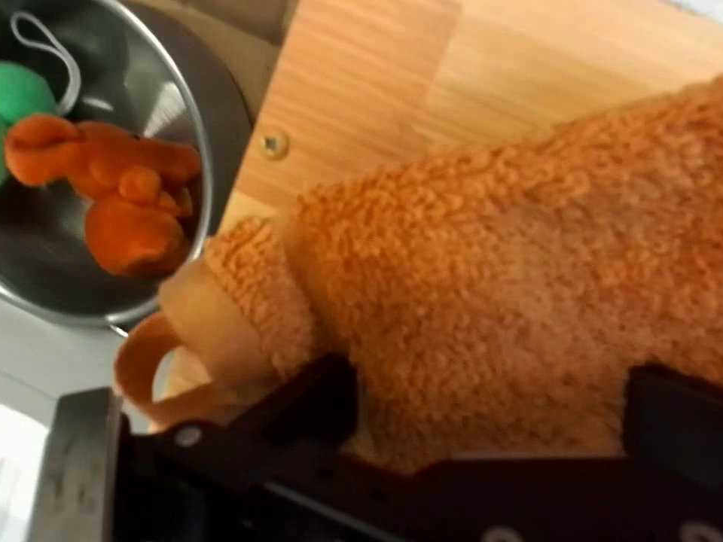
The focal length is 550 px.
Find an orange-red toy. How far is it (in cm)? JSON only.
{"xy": [131, 172], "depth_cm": 21.2}
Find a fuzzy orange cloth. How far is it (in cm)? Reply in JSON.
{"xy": [503, 269], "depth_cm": 10.7}
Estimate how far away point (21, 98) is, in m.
0.212
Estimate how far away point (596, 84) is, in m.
0.128
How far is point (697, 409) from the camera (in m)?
0.099
